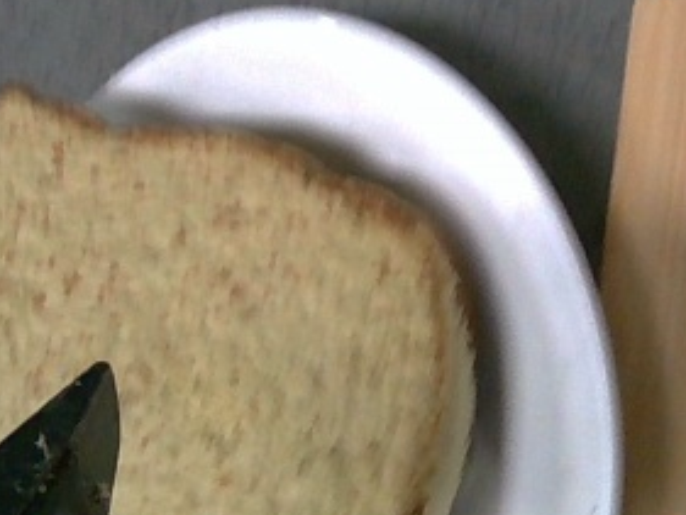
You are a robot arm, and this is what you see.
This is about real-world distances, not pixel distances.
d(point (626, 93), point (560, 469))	0.073 m
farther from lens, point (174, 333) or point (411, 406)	point (174, 333)
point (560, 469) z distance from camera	0.179 m
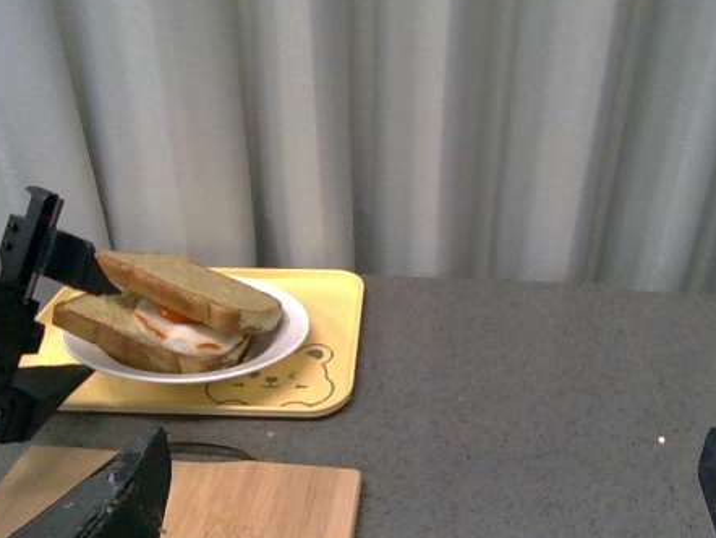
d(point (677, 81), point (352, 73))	0.316 m
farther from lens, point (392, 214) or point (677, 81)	point (392, 214)
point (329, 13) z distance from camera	0.609 m
